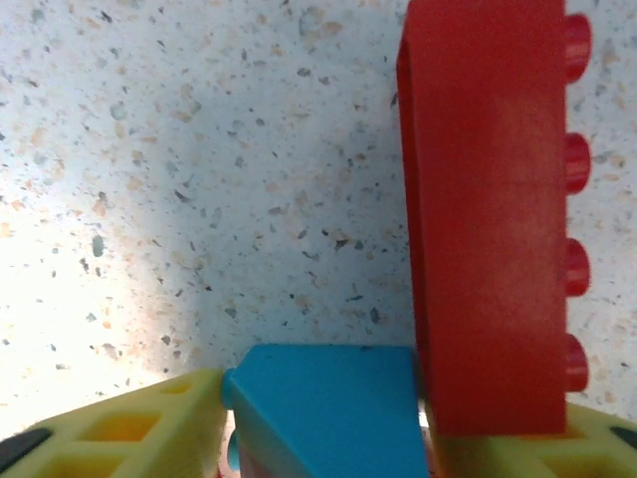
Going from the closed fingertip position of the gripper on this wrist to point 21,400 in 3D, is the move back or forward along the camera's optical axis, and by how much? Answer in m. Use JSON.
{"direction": "forward", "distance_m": 0.018}

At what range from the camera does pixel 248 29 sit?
0.083 meters

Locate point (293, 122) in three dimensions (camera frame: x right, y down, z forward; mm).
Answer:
(-6, -26, 86)

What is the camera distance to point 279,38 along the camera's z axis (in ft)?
0.272

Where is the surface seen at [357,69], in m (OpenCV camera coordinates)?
(0.008, -0.037, 0.082)

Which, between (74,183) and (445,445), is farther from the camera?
(74,183)

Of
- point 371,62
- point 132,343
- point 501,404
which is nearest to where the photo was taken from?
point 501,404

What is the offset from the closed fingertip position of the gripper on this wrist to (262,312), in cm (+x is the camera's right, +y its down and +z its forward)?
(-1.5, -1.8, 0.2)

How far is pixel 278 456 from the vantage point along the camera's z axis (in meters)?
0.069

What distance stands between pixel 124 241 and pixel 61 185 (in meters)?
0.021

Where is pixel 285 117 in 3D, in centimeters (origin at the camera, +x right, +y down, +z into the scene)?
(-0.8, -2.8, 8.6)

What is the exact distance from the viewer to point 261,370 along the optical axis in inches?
3.36

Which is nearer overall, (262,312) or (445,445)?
(445,445)

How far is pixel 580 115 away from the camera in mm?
77

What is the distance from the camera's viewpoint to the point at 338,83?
83 mm

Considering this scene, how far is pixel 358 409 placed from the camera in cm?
7.2

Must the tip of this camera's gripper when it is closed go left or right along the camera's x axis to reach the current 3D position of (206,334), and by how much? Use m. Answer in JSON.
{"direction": "left", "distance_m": 0.030}

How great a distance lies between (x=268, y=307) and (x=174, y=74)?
58mm

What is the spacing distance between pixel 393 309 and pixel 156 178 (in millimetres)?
64

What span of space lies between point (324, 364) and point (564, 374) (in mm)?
46

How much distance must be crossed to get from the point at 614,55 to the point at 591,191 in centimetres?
2.6

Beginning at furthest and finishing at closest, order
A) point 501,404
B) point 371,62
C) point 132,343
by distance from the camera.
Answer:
point 132,343
point 371,62
point 501,404

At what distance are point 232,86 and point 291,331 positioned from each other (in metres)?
0.058

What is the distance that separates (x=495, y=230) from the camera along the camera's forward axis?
0.054 metres

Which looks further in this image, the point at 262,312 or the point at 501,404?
the point at 262,312

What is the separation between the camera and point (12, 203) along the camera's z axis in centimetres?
9.9

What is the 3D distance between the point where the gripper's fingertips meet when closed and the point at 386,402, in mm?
23
